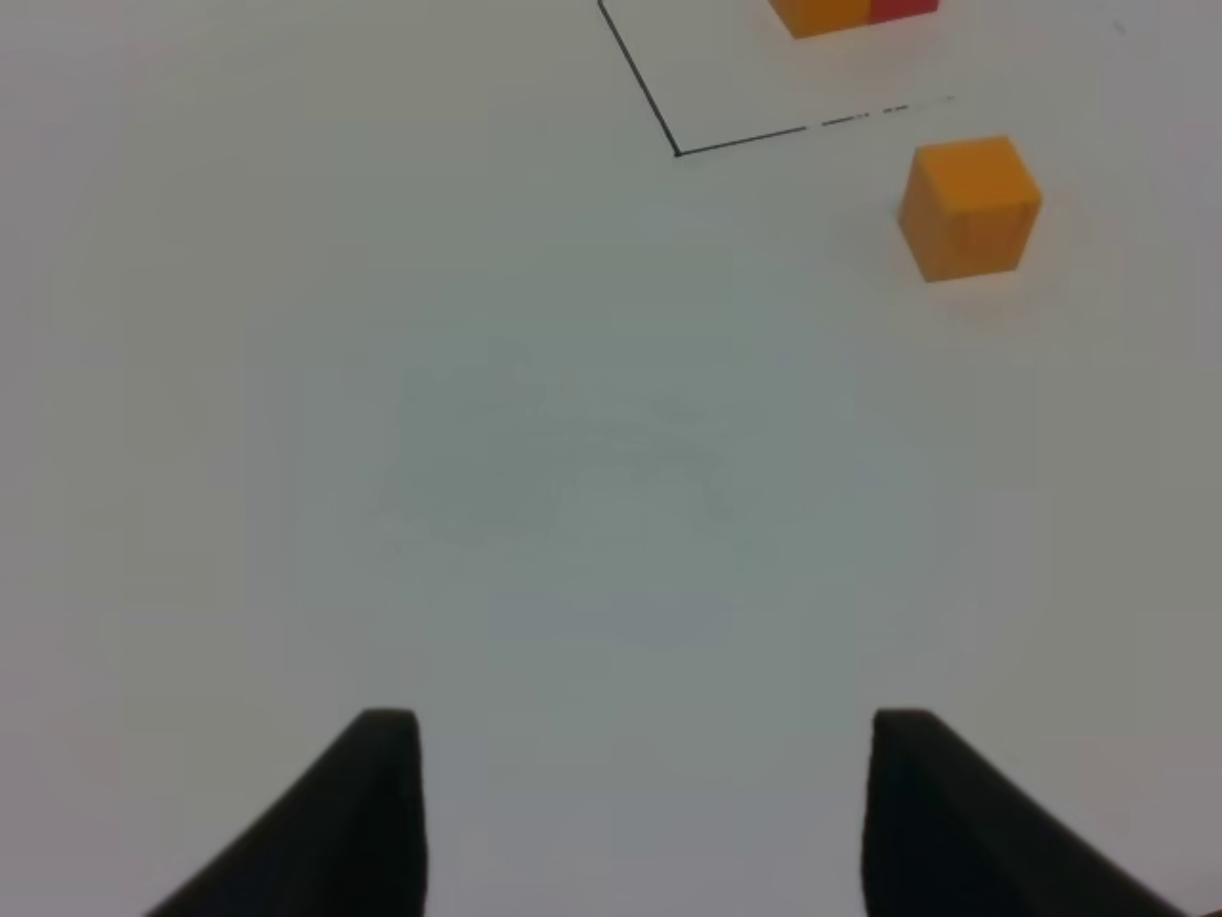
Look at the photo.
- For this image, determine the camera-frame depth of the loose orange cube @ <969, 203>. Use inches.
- Estimated at 17.2 inches.
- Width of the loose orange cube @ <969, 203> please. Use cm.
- The loose orange cube @ <969, 203>: about 5.6 centimeters.
